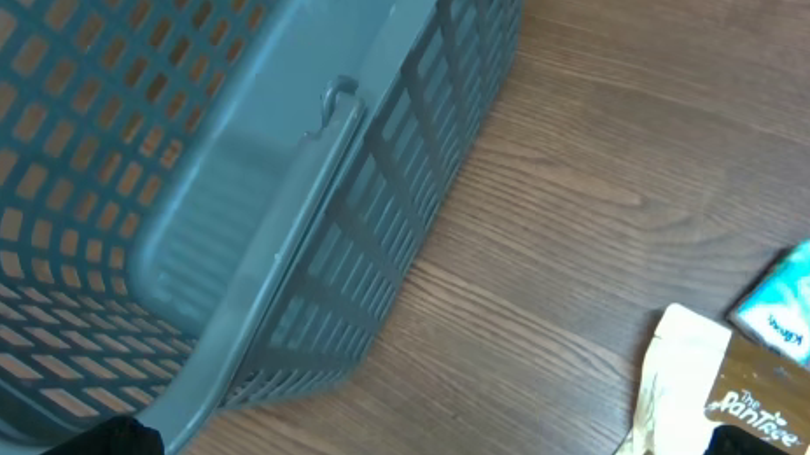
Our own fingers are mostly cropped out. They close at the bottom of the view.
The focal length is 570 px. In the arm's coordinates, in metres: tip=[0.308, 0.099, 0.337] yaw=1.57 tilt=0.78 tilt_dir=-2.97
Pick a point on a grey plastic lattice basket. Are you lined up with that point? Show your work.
Grey plastic lattice basket: pixel (128, 163)
Where the gripper would land if lowered straight down: (500, 435)
Error right in the image ~ -0.283 m
Error up in the image ~ 0.204 m
Image right, in the arm's axes = (cos(yaw), sin(yaw)) = (cos(1.57), sin(1.57)) = (0.001, 1.000)
Image up, in the arm's axes = (-sin(yaw), cos(yaw)) = (-1.000, 0.001)
Move = error right * image right + error up * image up = -0.283 * (0.001, 1.000) + 0.204 * (-1.000, 0.001) = (-0.204, -0.283) m
New position = tip + move = (0.308, 0.099) + (-0.204, -0.283) = (0.104, -0.184) m
Distance to move = sqrt((-0.204)**2 + (-0.283)**2) = 0.349 m
Lined up (within 0.02 m)? 0.349 >= 0.02, so no
